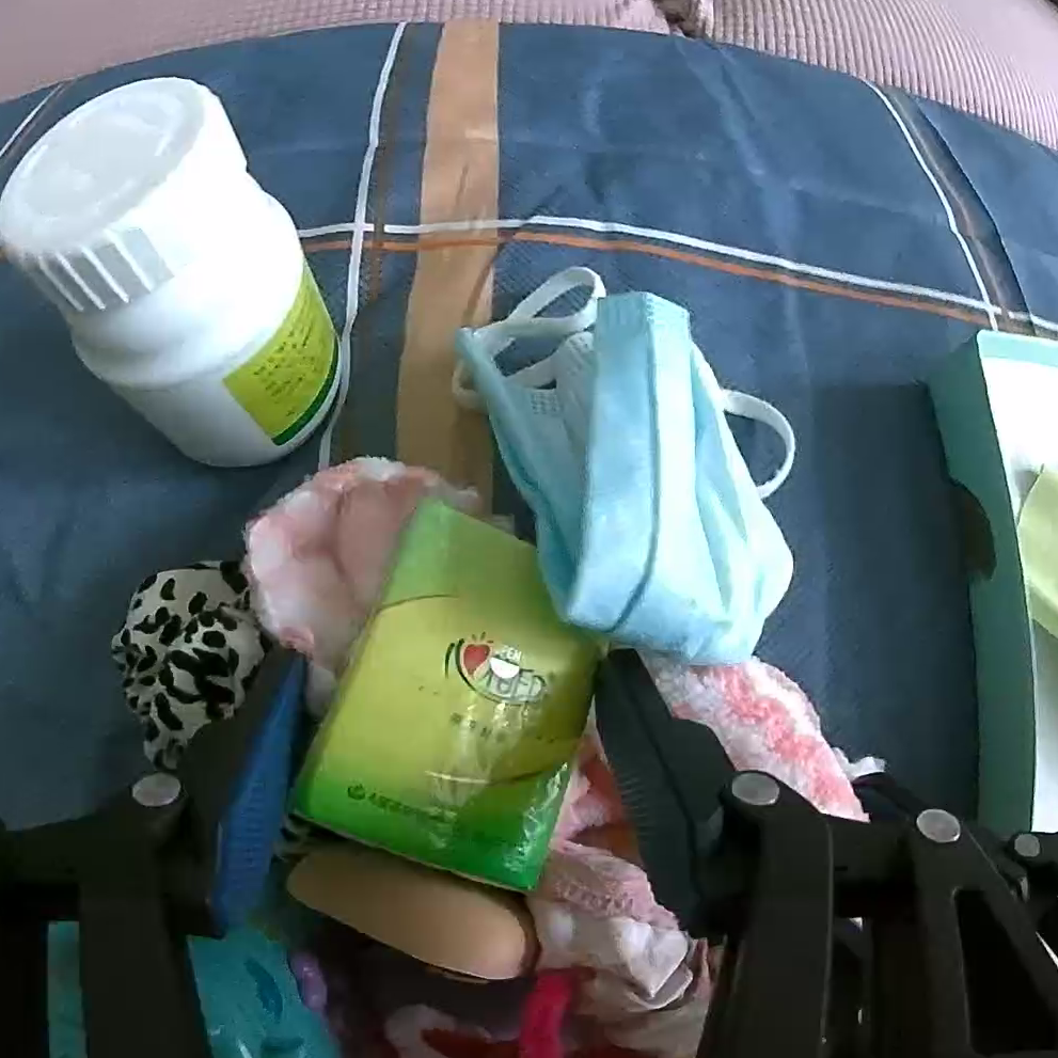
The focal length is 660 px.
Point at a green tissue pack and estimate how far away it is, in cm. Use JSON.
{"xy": [441, 758], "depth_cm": 10.0}
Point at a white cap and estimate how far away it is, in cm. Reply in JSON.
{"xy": [109, 208], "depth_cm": 9.2}
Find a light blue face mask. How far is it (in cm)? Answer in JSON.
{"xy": [661, 540], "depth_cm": 10.1}
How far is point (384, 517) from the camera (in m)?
0.124
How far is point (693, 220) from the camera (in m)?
0.189
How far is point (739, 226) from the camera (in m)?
0.188
